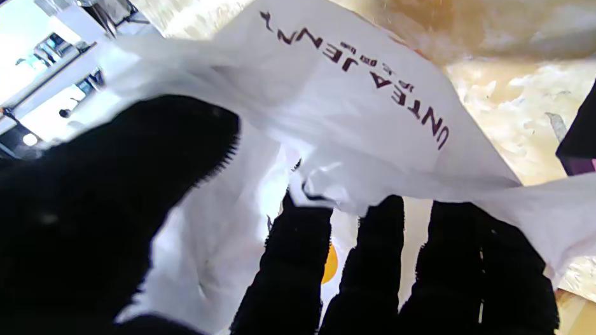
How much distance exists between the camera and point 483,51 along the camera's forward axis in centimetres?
20.9

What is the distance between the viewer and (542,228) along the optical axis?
0.104 m

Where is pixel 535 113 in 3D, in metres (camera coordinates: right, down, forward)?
(0.159, -0.036, 0.216)

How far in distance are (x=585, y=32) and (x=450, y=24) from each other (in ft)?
0.247

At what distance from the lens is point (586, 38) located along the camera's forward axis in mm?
159

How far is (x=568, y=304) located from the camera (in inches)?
14.44

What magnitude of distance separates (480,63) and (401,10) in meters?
0.065

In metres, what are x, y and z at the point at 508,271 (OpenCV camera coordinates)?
(0.065, 0.032, 0.101)

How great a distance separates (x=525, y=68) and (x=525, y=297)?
15.9cm

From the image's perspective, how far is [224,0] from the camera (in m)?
0.405

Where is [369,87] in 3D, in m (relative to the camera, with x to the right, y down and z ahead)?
(0.020, -0.022, 0.095)

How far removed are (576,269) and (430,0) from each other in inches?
12.28

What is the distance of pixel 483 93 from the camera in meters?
0.236

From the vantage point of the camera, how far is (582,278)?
329 millimetres

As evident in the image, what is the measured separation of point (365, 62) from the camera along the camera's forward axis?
0.094 m

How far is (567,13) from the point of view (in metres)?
0.157

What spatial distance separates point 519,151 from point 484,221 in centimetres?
18.2
